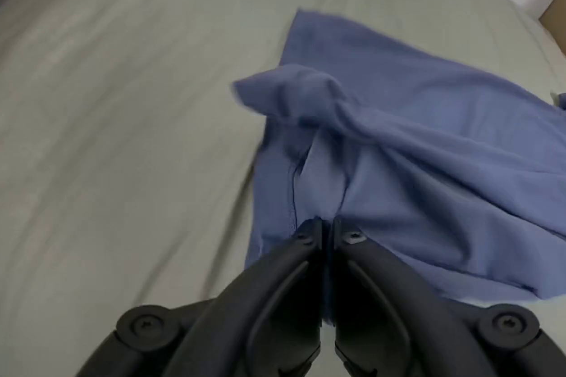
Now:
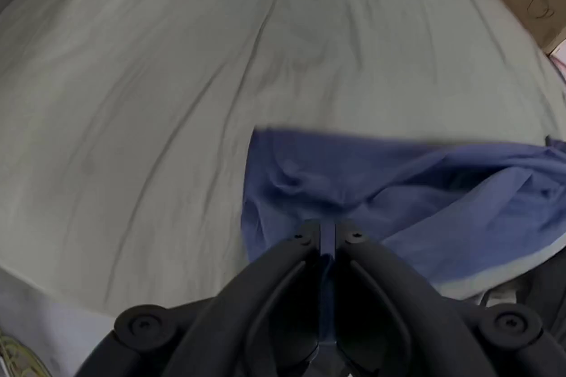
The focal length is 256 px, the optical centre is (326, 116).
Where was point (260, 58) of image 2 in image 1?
[246, 237]
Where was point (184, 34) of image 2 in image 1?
[115, 150]
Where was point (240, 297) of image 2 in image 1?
on the gripper
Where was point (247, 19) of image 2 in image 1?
[235, 125]
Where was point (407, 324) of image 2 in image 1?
on the gripper
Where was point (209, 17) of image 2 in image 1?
[165, 113]
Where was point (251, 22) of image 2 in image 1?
[240, 134]
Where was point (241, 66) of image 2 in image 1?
[205, 257]
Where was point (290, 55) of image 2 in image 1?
hidden
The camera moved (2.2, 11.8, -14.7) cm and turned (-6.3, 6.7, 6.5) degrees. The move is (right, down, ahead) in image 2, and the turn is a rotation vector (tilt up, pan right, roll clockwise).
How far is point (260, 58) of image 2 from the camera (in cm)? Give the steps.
Match in image 1: (246, 237)
Lens distortion: too large to triangulate
Depth ~ 26.9 cm
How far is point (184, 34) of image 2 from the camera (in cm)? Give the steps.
Match in image 1: (115, 150)
Lens distortion: too large to triangulate
Depth ~ 25.6 cm
